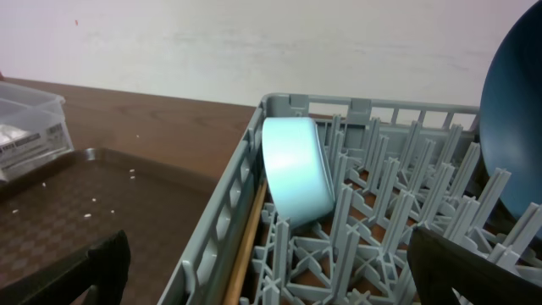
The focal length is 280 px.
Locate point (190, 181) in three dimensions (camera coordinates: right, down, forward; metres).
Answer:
(-0.110, 0.044, 0.391)

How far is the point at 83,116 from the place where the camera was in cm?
59.1

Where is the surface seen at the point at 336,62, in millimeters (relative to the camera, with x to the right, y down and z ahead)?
(139, -180, 558)

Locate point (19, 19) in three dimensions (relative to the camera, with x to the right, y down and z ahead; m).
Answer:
(-0.655, -0.346, 0.721)

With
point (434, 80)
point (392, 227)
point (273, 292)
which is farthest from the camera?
point (434, 80)

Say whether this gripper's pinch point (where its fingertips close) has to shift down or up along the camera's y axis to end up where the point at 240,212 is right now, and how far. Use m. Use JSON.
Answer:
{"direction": "down", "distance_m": 0.028}

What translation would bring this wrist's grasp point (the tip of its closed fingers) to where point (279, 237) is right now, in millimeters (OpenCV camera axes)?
(9, 35, 127)

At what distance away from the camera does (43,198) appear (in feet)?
1.178

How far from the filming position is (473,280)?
65mm

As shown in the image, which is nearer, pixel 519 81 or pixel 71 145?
pixel 519 81

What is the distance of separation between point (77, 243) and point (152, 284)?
0.358ft

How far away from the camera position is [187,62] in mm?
647

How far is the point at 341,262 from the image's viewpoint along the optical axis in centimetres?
21.8

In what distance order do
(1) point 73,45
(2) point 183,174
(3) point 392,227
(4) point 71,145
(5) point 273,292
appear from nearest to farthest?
(5) point 273,292, (3) point 392,227, (2) point 183,174, (4) point 71,145, (1) point 73,45

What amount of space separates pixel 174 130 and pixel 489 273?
541mm

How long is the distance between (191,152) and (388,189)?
1.036 feet

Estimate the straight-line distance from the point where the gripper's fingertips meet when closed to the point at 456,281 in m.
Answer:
0.055

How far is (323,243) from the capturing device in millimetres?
287

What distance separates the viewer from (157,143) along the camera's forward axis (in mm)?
496

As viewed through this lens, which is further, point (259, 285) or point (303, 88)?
point (303, 88)

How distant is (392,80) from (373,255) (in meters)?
0.388

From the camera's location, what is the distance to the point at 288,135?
0.845ft

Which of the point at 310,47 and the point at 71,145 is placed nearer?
the point at 71,145

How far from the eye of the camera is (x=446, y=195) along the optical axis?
1.170 feet

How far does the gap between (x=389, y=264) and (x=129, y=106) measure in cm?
62.0

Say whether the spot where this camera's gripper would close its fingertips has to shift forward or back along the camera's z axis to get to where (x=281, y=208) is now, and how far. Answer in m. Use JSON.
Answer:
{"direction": "forward", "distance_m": 0.149}

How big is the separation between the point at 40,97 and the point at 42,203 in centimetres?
18.9
